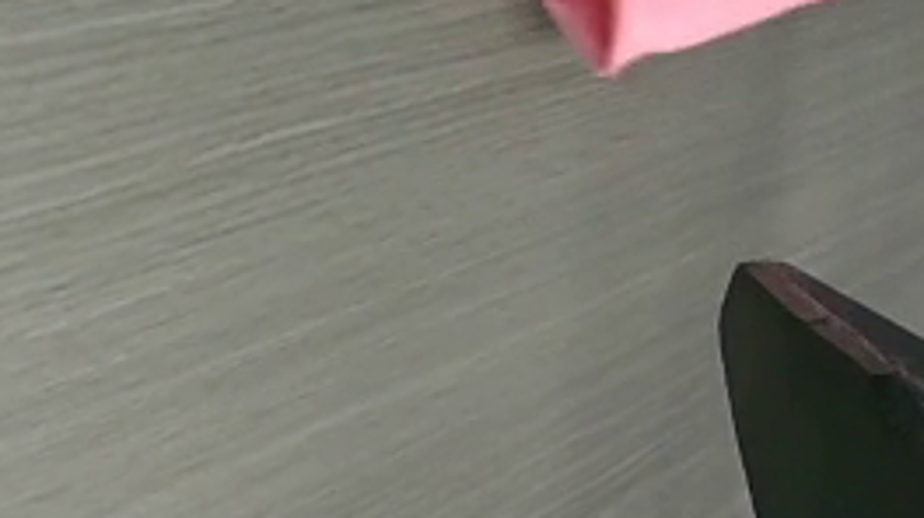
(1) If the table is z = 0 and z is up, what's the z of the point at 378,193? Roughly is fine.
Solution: approx. 0 millimetres
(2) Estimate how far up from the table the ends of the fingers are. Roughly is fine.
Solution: approx. 140 millimetres
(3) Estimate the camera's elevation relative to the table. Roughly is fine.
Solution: approx. 240 millimetres
